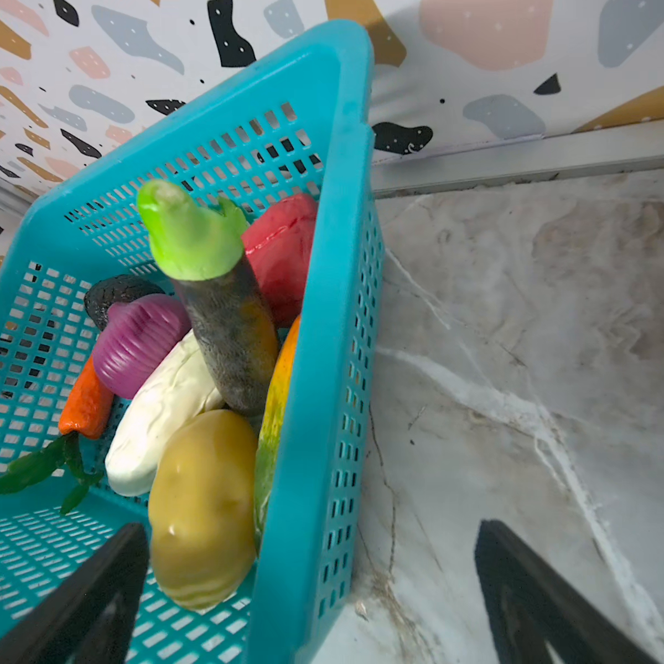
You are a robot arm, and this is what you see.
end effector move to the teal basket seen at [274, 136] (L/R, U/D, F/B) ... left: 0.018m; up: 0.084m; forward: 0.159m
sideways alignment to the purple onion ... left: 0.106m
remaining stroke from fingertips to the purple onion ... 0.162m
